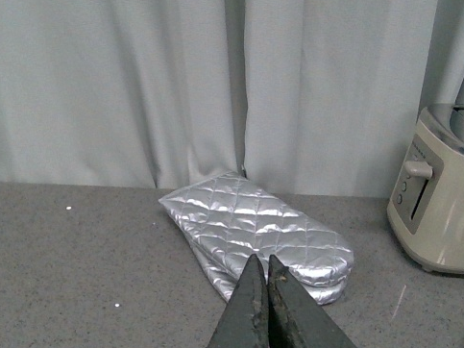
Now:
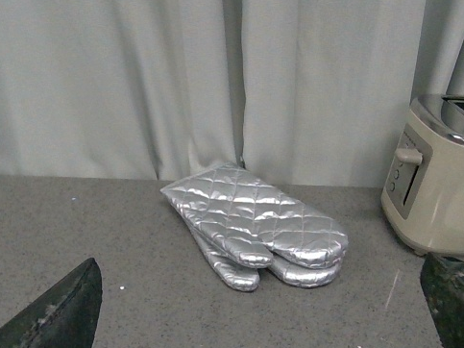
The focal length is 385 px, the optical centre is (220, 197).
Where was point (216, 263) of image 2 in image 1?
[216, 280]
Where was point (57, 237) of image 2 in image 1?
[50, 250]
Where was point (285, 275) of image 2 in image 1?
hidden
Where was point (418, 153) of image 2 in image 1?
[428, 166]
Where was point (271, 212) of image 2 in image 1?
[273, 225]
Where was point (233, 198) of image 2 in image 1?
[234, 209]
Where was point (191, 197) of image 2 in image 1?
[190, 208]
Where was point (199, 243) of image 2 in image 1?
[198, 257]
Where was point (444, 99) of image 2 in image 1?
[454, 109]
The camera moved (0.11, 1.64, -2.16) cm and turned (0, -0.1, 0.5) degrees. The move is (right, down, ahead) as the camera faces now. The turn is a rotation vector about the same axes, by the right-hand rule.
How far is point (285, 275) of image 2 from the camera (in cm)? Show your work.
Match in image 1: hidden, so can't triangulate
Depth ≈ 48.1 cm
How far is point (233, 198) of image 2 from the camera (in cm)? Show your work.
Match in image 1: (234, 209)
Lens distortion: small
Without the rotation = (234, 209) rotated by (0, 0.1, -0.5) degrees = (235, 209)
Disparity in y = 209 − 198 = 11 px
Pixels from centre = 209 − 197 = 12 px
Depth = (focal length × move down − pixels from centre × move ahead) ÷ disparity = (385 × 1.64 − 12 × (-2.16)) ÷ 11 = (631.4 − (-25.92)) ÷ 11 = 657.32 ÷ 11 = 59.8 cm
